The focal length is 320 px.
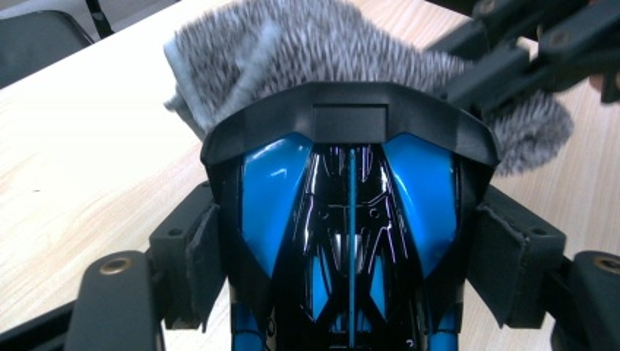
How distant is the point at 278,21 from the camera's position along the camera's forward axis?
0.12m

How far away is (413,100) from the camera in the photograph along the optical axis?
68 mm

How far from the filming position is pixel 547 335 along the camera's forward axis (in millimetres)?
203

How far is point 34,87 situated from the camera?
301 millimetres

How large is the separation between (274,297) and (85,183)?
0.24 m

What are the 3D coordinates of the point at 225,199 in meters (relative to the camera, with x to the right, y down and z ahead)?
(-0.019, 0.005, 0.072)

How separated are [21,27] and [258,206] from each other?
980 mm

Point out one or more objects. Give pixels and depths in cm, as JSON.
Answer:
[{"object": "cloth", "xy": [293, 50], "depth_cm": 11.9}]

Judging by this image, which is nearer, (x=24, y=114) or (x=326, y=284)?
(x=326, y=284)

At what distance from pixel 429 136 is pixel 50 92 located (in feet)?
1.19

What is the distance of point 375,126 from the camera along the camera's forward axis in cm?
6.8

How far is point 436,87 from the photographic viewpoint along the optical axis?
11.6cm

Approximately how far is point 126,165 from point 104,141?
3.7 cm

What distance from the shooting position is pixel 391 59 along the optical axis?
0.398 feet

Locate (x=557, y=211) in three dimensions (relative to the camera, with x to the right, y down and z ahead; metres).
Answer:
(0.203, 0.029, 0.258)

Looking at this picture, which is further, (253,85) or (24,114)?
(24,114)

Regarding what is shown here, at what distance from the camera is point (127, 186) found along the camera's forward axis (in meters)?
0.25

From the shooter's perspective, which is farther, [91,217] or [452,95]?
[91,217]
